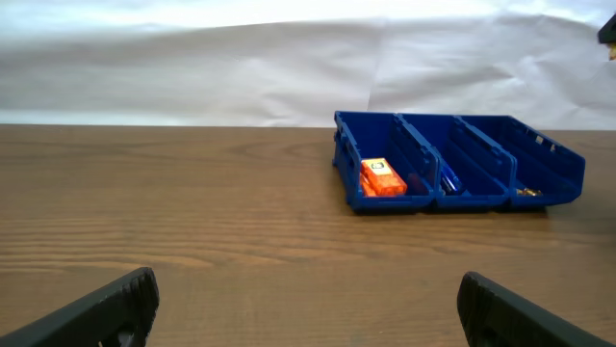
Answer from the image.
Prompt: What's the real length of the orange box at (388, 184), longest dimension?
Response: Approx. 6.1 cm

